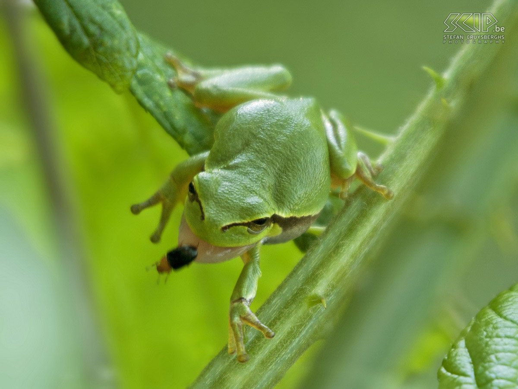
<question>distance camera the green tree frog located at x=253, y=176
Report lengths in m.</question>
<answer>0.121 m</answer>
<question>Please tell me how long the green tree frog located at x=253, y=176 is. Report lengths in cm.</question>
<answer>4.6 cm</answer>
